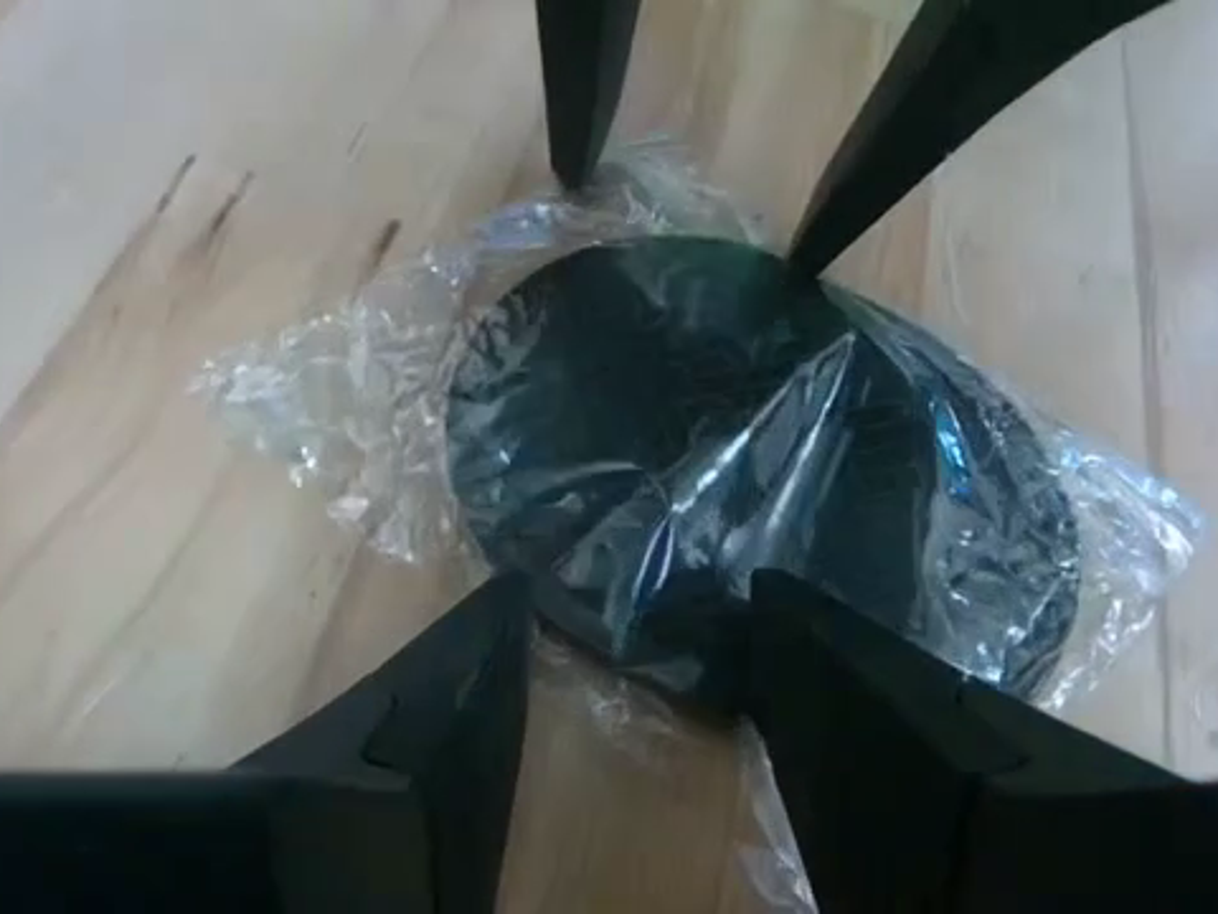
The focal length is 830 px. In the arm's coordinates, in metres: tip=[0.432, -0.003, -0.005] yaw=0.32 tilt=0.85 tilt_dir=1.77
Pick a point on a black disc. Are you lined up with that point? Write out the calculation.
Black disc: at (704, 435)
Spot straight below the gripper: (648, 614)
Gap right in the picture ≈ 0.009 m
Gap up in the picture ≈ 0.028 m
Picture right, in the arm's axes = (cos(yaw), sin(yaw)) = (cos(0.32), sin(0.32)) = (0.949, 0.315)
Picture up, in the arm's axes = (-sin(yaw), cos(yaw)) = (-0.315, 0.949)
Move = gap right · picture right + gap up · picture up = 0.009 · (0.949, 0.315) + 0.028 · (-0.315, 0.949) = (0.000, 0.029) m
Goal = tip + move = (0.432, -0.003) + (0.000, 0.029) = (0.432, 0.026) m
Length of the move = √(0.000² + 0.029²) = 0.029 m
Lined up (within 0.02 m)? 0.029 ≥ 0.02, so no
